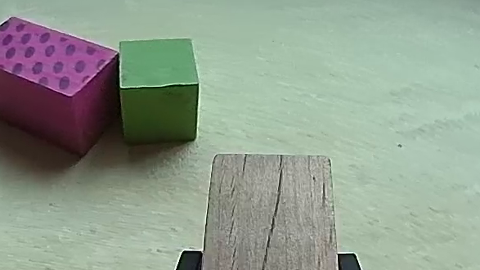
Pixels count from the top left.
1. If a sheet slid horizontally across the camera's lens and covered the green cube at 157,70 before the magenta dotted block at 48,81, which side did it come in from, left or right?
Right.
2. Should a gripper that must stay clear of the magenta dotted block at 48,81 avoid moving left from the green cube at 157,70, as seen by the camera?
Yes.
